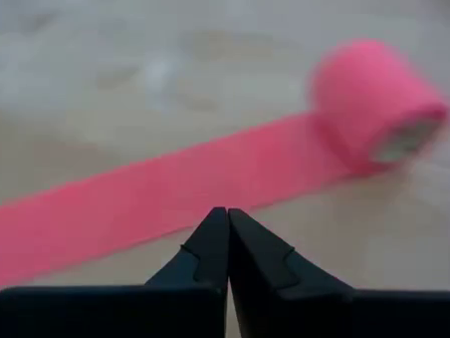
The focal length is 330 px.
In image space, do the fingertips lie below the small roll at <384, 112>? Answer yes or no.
yes
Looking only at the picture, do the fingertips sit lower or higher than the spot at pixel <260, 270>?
higher
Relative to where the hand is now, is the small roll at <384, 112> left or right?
right
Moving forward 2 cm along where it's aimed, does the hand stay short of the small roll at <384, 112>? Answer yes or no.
yes
